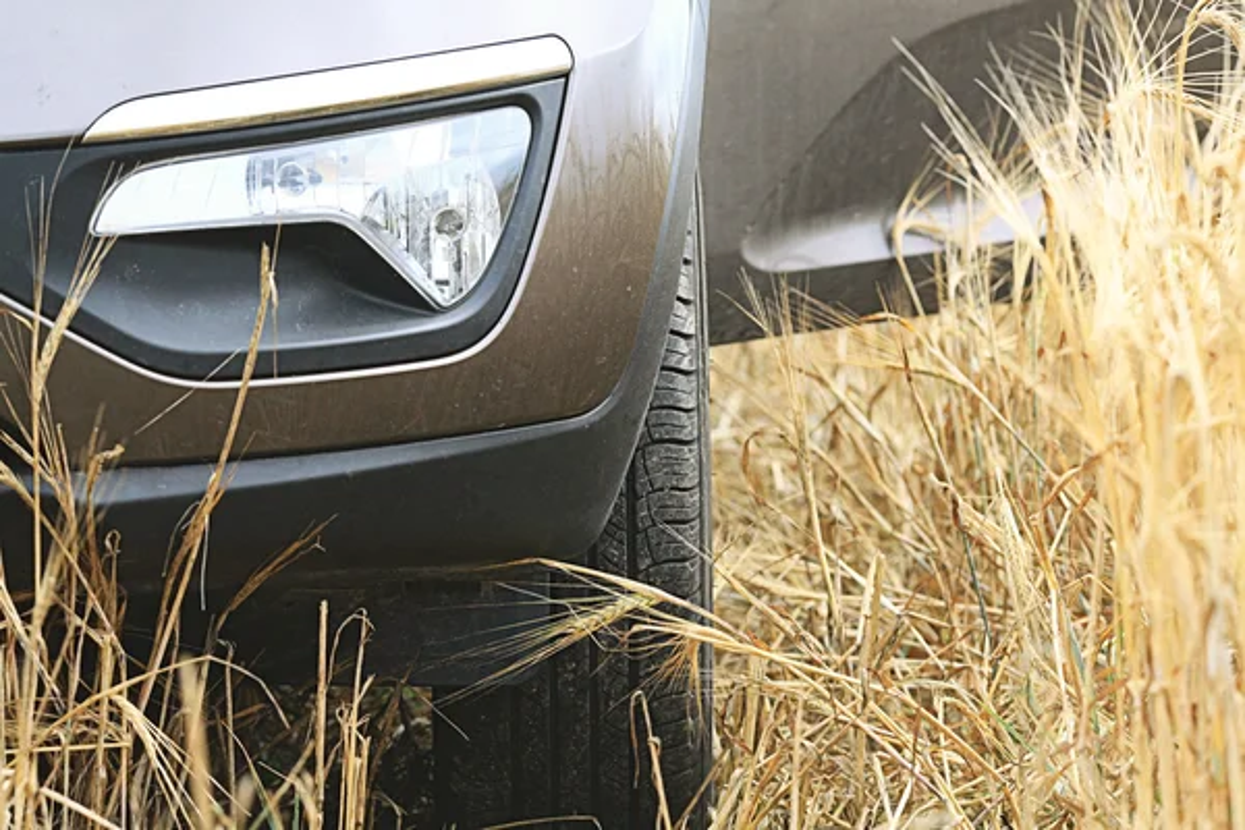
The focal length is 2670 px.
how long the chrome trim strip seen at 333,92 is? 0.38 metres.
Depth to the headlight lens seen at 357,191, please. 2.09 metres.
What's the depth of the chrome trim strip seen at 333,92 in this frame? 2.07 metres.
